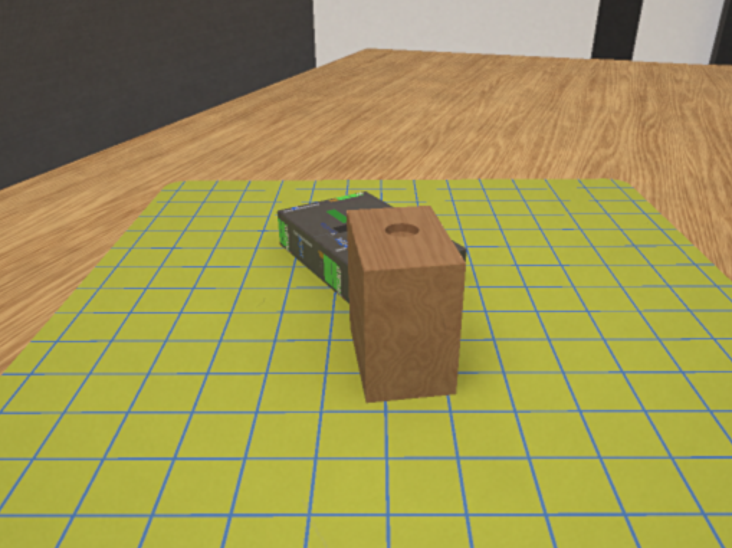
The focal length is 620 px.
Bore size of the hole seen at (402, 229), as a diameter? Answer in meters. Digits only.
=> 0.015
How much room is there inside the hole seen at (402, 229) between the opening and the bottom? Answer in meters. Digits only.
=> 0.004
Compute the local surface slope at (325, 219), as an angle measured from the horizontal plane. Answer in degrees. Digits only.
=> 0
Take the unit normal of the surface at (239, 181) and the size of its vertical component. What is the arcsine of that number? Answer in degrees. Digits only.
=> 88
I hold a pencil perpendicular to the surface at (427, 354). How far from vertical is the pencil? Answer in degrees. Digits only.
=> 90
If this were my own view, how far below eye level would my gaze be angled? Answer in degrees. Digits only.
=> 27
